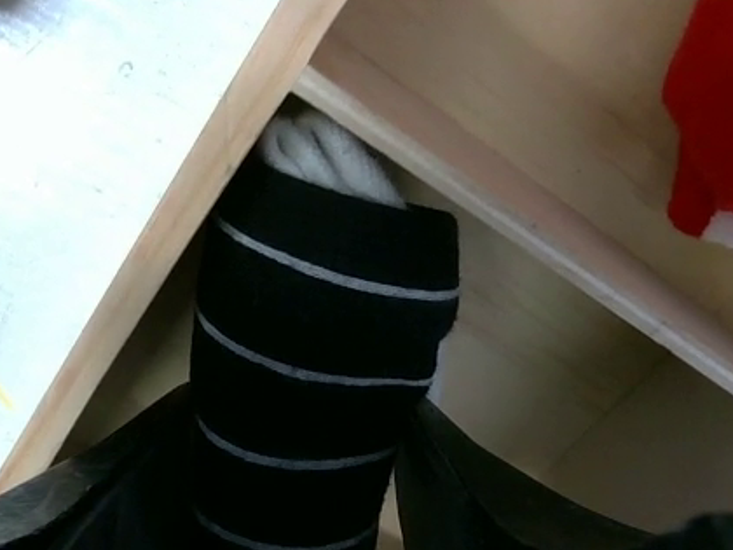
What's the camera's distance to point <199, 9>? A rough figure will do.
12 centimeters.
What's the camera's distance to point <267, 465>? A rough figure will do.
11 centimeters.
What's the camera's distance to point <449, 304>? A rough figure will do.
11 centimeters.
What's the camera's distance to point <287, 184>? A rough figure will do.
10 centimeters.
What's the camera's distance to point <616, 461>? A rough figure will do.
15 centimeters.
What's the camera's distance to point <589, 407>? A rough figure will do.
16 centimeters.
